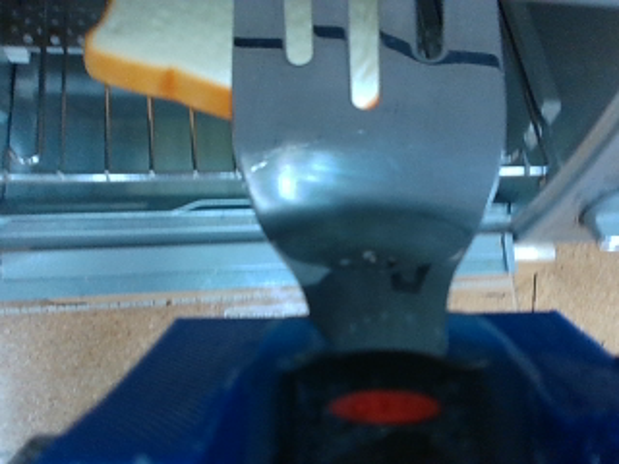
camera to the toast seen at (165,58) distance pls
Use a full sentence.
From where the picture was taken, the toast seen at (165,58) is about 25.6 centimetres away.
Range to point (190,18)? Tell me briefly.
Point (190,18) is at a depth of 26.7 centimetres.
What's the camera depth reading for point (124,296)? Tell me briefly.
Point (124,296) appears at a camera distance of 29.2 centimetres.
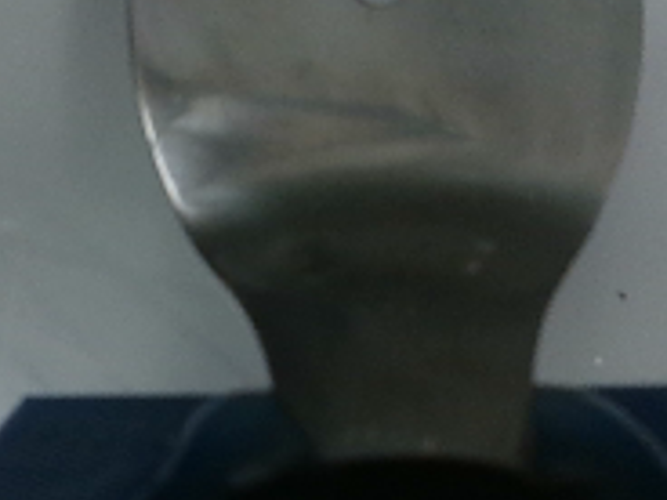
camera to the slotted metal spatula blade seen at (378,92) distance pls
Use a full sentence.
From where the picture was taken, the slotted metal spatula blade seen at (378,92) is about 10.7 centimetres away.
Range to point (92,240)? Tell me briefly.
Point (92,240) is at a depth of 12.5 centimetres.
What's the camera depth reading for point (589,45)? Tell me briefly.
Point (589,45) appears at a camera distance of 11.0 centimetres.
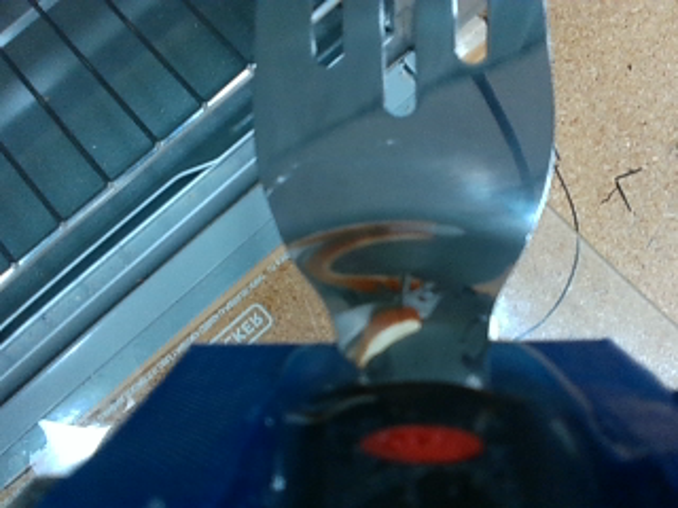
camera to point (568,85) distance pls
Use a full sentence.
From where the picture was taken, point (568,85) is about 32.8 centimetres away.
Range to the slotted metal spatula seen at (403,149)? Use a full sentence.
The slotted metal spatula seen at (403,149) is at a depth of 10.0 centimetres.
What's the camera depth reading for point (248,134)? Tell me briefly.
Point (248,134) appears at a camera distance of 23.5 centimetres.
